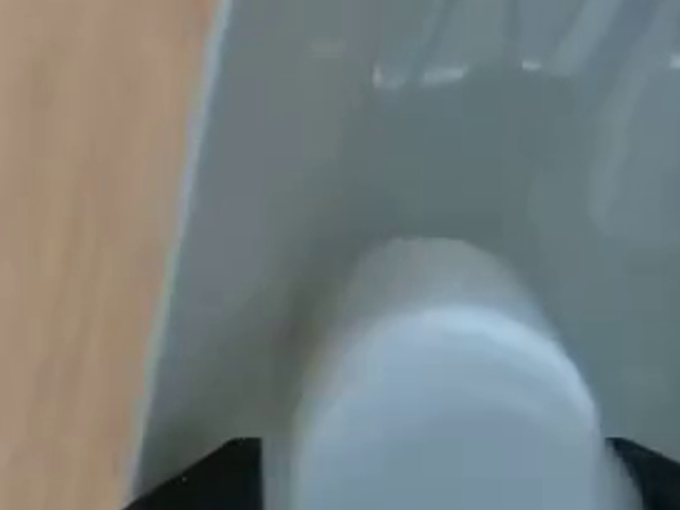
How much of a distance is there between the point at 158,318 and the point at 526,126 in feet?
0.265

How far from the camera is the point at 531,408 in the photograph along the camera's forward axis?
8.0 centimetres

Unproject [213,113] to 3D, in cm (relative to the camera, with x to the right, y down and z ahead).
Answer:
(-2.4, -2.7, 15.7)

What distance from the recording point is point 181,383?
16.3 centimetres

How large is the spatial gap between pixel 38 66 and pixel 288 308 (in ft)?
0.222

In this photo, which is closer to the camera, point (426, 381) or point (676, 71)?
point (426, 381)

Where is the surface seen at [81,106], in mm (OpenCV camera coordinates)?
(-51, -29, 161)

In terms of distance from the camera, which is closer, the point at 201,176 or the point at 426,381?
the point at 426,381

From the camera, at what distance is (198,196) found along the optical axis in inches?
6.27

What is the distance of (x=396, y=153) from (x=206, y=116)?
0.037 m

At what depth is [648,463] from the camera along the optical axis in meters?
0.093

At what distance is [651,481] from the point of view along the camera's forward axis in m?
0.088

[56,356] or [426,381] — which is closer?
[426,381]

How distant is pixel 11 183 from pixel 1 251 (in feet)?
0.046

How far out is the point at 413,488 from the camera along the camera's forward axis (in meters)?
0.081

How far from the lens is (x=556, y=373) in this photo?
81 mm

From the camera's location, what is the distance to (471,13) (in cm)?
15.1
